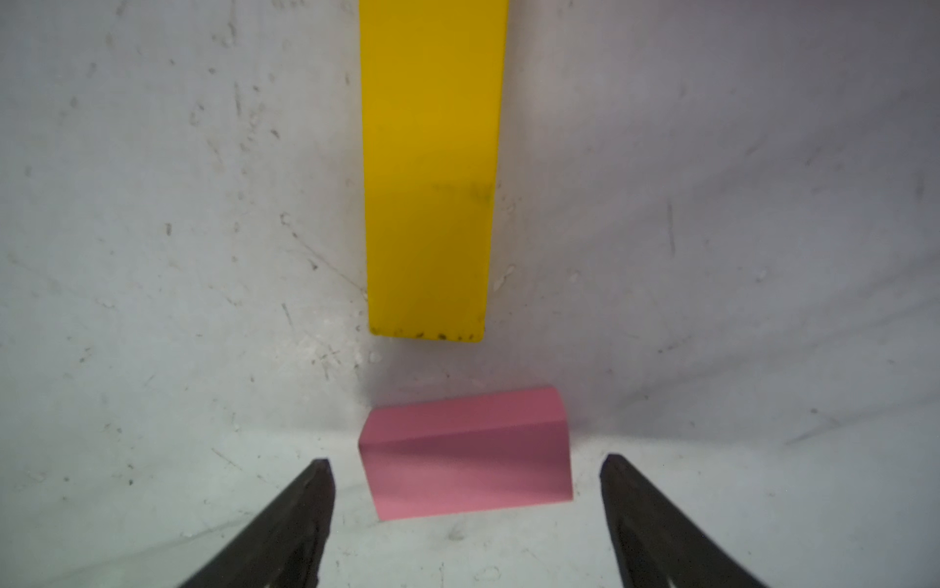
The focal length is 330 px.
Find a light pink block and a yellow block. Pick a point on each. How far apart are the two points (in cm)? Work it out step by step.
Light pink block: pixel (481, 452), depth ~ 9.6 cm
Yellow block: pixel (432, 45), depth ~ 6.7 cm
Difference in the image plane ~ 9.1 cm
Depth difference = 9.6 - 6.7 = 2.9 cm
Straight-line distance = sqrt(difference in the image plane**2 + depth difference**2) = sqrt(9.1**2 + 2.9**2) = 9.6 cm
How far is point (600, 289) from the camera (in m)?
0.096
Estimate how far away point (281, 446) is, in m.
0.115
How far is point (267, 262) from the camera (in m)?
0.096
